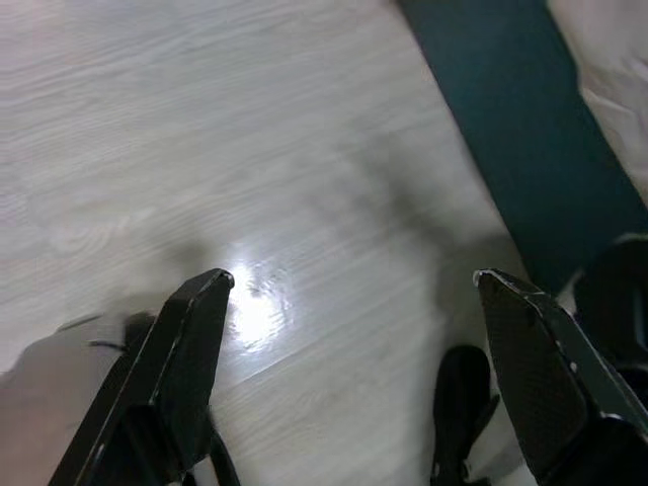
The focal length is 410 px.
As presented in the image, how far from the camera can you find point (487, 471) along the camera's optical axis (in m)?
0.49

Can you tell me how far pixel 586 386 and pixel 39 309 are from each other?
507 mm

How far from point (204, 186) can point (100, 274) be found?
0.15 m

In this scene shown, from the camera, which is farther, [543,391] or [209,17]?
[209,17]

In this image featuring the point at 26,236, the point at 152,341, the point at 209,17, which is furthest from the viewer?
the point at 209,17

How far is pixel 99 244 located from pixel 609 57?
0.52m

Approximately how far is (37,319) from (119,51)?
1.047ft

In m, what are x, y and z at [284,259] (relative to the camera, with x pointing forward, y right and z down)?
(0.504, -0.052, 0.022)

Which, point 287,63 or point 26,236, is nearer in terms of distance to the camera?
point 26,236

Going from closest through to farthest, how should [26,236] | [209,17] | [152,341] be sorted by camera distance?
[152,341] < [26,236] < [209,17]

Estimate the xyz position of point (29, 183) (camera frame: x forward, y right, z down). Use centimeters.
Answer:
(44.3, -32.2, -6.3)

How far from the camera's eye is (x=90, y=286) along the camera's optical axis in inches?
17.60

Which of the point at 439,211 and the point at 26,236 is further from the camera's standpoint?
the point at 439,211

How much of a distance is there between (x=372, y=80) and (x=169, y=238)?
1.110ft

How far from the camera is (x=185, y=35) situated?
50.6 cm

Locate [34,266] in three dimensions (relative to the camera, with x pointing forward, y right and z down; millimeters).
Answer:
(437, -312, 27)

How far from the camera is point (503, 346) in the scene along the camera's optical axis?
0.312 feet

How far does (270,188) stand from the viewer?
0.51 metres

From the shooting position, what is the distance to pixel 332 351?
50.4cm

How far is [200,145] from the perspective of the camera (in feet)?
1.62

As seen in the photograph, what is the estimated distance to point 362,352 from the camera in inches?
20.18

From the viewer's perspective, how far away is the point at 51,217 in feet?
1.46

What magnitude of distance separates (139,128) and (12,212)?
0.16 meters
